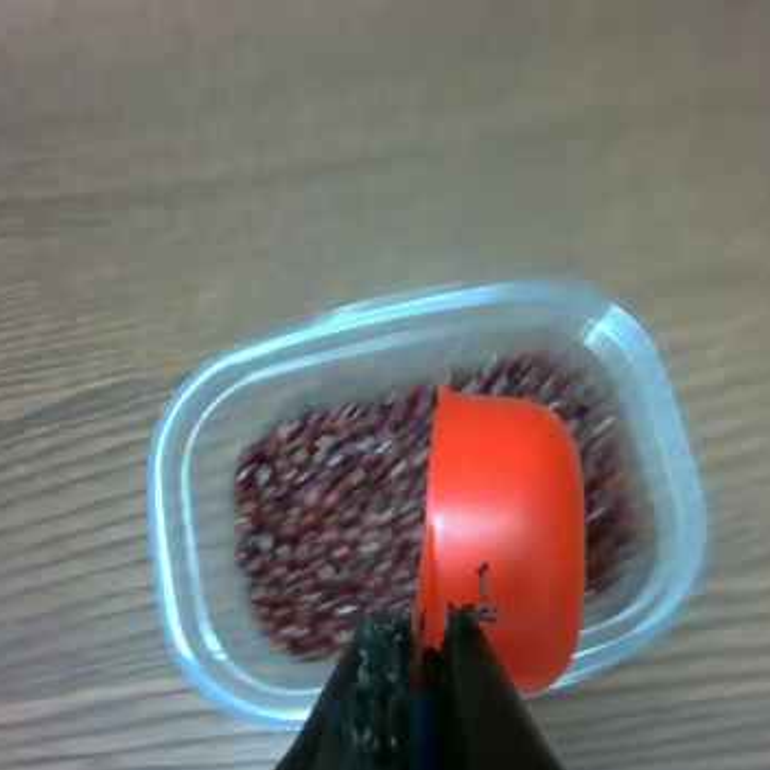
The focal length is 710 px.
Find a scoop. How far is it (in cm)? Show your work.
Pixel: (504, 488)
Edge pixels: (424, 535), (583, 549)
Size in pixels = √((583 - 424)² + (549 - 535)²) = 160 px
Actual size ≈ 2.9 cm
Depth = focal length · actual size / size in pixels = 710 · 2.9 / 160 = 12.9 cm
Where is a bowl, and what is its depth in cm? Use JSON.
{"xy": [388, 342], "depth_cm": 22.8}
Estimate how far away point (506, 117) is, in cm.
32.3
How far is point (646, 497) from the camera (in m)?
0.219
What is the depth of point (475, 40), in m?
0.336
